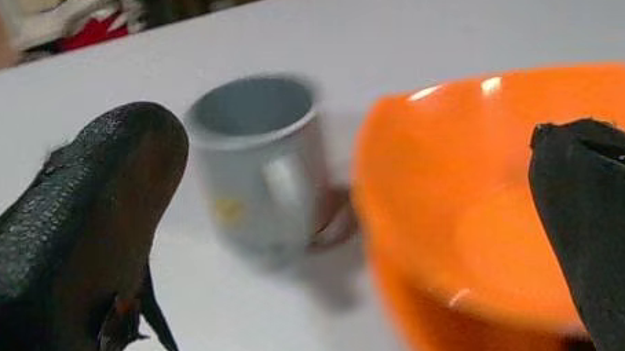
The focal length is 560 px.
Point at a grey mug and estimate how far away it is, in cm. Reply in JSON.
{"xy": [256, 158], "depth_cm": 28.2}
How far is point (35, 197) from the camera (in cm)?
6.7
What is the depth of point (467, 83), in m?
0.333
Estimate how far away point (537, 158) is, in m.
0.099
